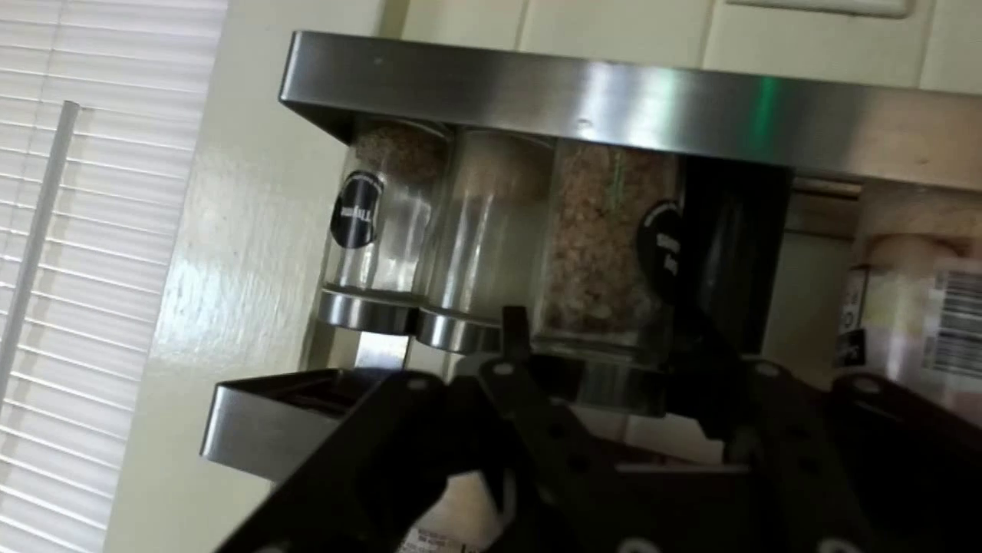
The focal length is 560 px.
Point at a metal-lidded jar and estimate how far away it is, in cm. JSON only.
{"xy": [397, 158], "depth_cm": 23.2}
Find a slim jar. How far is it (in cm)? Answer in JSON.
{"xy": [489, 229], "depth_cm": 21.8}
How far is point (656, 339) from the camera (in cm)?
17.2
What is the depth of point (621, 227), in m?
0.168
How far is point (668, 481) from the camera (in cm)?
9.3
